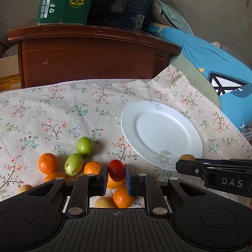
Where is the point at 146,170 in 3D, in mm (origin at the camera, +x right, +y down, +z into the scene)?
(36, 77, 241)

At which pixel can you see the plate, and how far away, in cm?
(160, 133), 31.8 cm

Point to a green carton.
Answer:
(63, 11)

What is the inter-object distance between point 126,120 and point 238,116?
0.28 m

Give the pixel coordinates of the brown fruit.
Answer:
[187,157]

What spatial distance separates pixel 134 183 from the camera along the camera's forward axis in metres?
0.10

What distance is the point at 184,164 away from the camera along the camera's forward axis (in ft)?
0.54

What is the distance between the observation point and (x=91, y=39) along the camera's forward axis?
0.30m

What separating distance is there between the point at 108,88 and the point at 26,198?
14.11 inches

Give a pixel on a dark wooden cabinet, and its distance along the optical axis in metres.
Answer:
(94, 56), 0.343 metres

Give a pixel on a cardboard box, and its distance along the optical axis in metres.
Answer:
[5,71], 0.333 metres

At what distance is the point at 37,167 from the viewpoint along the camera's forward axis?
191 millimetres

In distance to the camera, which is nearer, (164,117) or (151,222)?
(151,222)

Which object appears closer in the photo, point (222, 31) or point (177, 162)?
point (177, 162)

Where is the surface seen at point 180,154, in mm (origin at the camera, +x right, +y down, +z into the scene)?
(116, 59, 289)

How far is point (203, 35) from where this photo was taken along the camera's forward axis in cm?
78.2

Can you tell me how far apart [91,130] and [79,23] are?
24.3 cm

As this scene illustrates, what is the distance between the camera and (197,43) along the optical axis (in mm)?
347

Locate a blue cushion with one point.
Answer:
(224,73)

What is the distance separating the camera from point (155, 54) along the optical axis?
1.337ft

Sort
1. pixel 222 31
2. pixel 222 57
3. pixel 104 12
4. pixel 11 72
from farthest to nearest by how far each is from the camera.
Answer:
pixel 222 31, pixel 104 12, pixel 11 72, pixel 222 57

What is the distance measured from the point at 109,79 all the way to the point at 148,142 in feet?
0.78

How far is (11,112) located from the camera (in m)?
0.24
